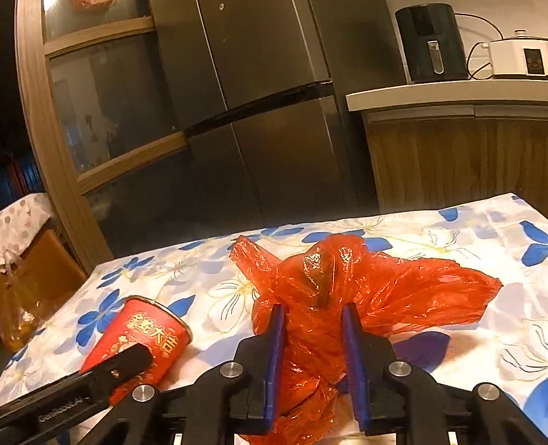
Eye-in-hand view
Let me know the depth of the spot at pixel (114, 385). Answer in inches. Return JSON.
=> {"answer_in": 6}
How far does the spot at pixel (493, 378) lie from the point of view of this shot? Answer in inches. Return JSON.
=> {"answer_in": 5}
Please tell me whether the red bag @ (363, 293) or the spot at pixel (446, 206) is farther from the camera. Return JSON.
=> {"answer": "spot at pixel (446, 206)"}
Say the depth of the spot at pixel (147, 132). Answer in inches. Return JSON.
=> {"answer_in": 46}
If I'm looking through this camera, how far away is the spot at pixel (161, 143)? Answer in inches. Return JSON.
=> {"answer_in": 46}
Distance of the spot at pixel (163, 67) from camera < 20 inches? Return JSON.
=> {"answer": false}
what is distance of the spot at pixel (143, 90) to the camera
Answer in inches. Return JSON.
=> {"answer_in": 45}
